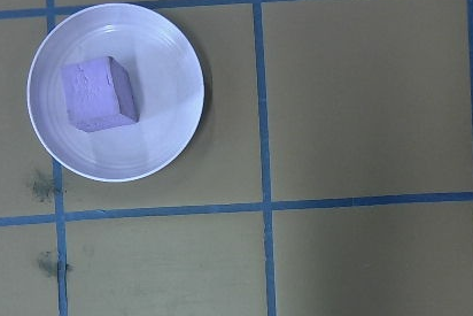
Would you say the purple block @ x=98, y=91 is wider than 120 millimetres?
No
